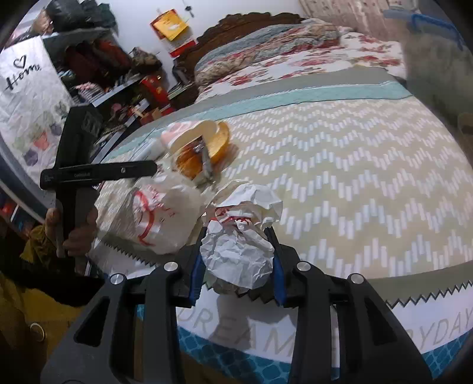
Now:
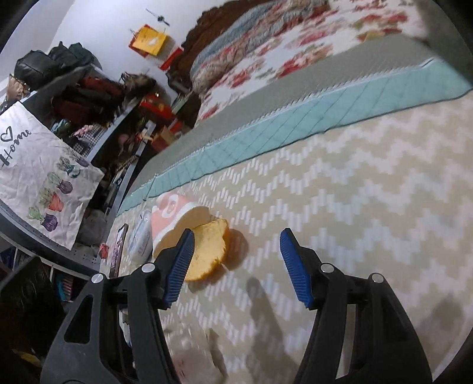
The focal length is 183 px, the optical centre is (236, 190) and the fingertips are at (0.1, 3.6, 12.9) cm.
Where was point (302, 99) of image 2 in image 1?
[290, 90]
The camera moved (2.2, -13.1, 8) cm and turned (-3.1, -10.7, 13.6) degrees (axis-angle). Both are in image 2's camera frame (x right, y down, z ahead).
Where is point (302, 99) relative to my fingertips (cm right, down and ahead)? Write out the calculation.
Same point in image 1: (290, 90)
Lens distortion: too large to triangulate
Depth by eye ~ 23.0 cm
Right of the camera ~ 9.7 cm
Down from the camera ~ -13.2 cm
Offset = (right, down, depth) - fingertips = (9.7, -13.2, 23.0) - (0.1, 3.6, 12.9) = (9.6, -16.8, 10.1) cm
Between the fingers? no
